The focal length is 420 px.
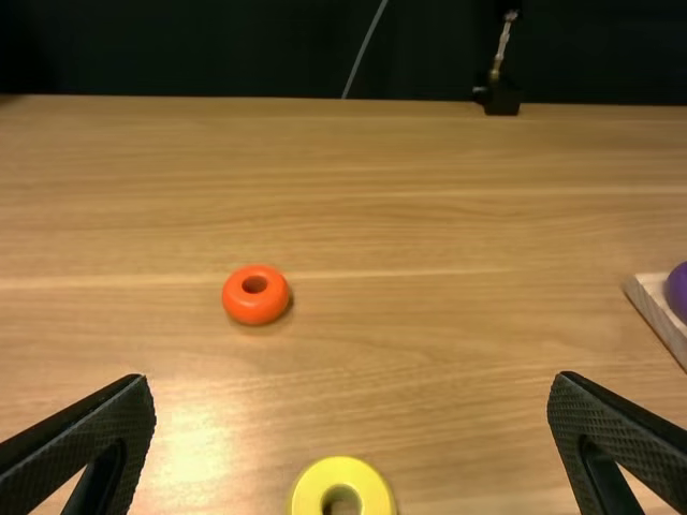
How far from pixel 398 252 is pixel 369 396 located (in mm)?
131

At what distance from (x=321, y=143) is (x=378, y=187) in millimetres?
106

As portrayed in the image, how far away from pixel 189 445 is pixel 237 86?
0.50 m

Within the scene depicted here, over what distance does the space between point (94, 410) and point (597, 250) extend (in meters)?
0.38

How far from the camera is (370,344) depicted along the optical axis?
26.3cm

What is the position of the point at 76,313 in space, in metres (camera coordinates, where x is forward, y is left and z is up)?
(0.268, 0.174, -0.038)

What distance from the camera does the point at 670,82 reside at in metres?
0.71

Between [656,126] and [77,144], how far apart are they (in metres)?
0.72

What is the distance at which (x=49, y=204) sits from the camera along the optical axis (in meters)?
0.36

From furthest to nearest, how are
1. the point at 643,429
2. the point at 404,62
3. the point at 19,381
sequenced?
the point at 404,62 → the point at 19,381 → the point at 643,429

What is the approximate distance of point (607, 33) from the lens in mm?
653

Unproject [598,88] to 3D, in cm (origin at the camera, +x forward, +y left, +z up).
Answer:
(70.5, -42.6, 28.3)

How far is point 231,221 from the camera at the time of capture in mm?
353

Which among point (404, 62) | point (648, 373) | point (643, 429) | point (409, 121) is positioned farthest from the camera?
point (404, 62)

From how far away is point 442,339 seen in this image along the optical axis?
0.27m

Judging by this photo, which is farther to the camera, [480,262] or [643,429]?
[480,262]

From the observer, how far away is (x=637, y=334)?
0.923 feet

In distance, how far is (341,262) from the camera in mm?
321

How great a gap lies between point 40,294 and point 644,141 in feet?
2.16

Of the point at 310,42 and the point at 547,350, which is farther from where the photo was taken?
the point at 310,42

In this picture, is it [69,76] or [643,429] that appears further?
[69,76]

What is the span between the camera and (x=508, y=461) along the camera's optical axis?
0.21 metres

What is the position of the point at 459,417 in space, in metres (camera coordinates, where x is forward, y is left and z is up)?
(0.228, -0.062, -0.089)
